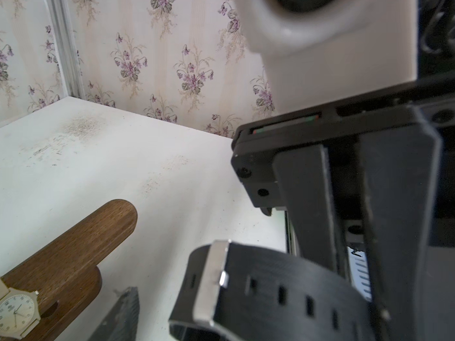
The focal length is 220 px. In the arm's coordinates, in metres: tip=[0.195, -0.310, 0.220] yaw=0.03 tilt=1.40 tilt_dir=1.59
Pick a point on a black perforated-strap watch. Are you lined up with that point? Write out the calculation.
Black perforated-strap watch: pixel (258, 297)
Spot straight below the gripper: (196, 296)
Offset right in the image ~ 0.013 m
Offset up in the image ~ -0.017 m
Image right, in the arm's axes = (cos(yaw), sin(yaw)) = (cos(0.03), sin(0.03)) = (1.000, 0.030)
Image up, in the arm's axes = (-sin(yaw), cos(yaw)) = (-0.030, 1.000)
Move = offset right * image right + offset up * image up = 0.013 * (1.000, 0.030) + (-0.017) * (-0.030, 1.000) = (0.014, -0.017) m
New position = tip + move = (0.195, -0.310) + (0.014, -0.017) = (0.209, -0.327) m
Length of the move = sqrt(0.014**2 + (-0.017)**2) = 0.022 m
Lined up (within 0.02 m)? 0.022 >= 0.02, so no
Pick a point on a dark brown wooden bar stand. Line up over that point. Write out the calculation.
Dark brown wooden bar stand: pixel (76, 250)
Spot straight below the gripper: (196, 296)
Offset right in the image ~ -0.123 m
Offset up in the image ~ 0.102 m
Image right, in the arm's axes = (cos(yaw), sin(yaw)) = (cos(0.03), sin(0.03)) = (1.000, 0.030)
Image up, in the arm's axes = (-sin(yaw), cos(yaw)) = (-0.030, 1.000)
Move = offset right * image right + offset up * image up = -0.123 * (1.000, 0.030) + 0.102 * (-0.030, 1.000) = (-0.126, 0.098) m
New position = tip + move = (0.195, -0.310) + (-0.126, 0.098) = (0.069, -0.212) m
Length of the move = sqrt((-0.126)**2 + 0.098**2) = 0.160 m
Lined up before the move (within 0.02 m)? 0.160 >= 0.02, so no
